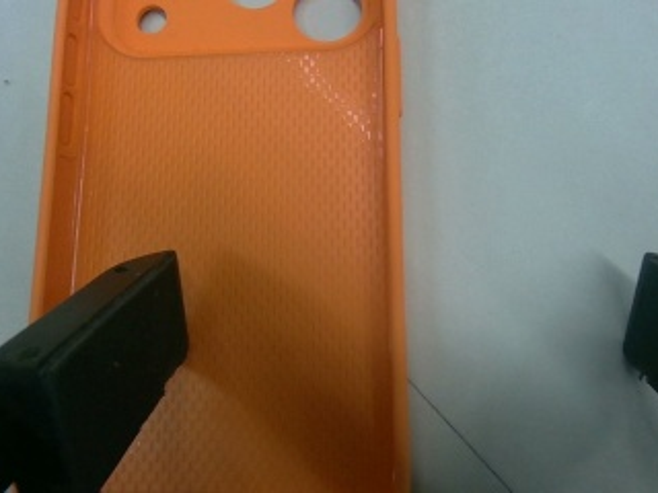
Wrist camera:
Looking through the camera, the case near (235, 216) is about 0.103 metres away.
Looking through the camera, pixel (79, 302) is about 0.068 metres away.
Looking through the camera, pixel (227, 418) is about 0.087 metres away.
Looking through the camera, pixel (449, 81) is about 0.105 metres away.
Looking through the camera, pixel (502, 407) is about 0.091 metres away.
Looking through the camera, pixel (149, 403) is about 0.075 metres away.
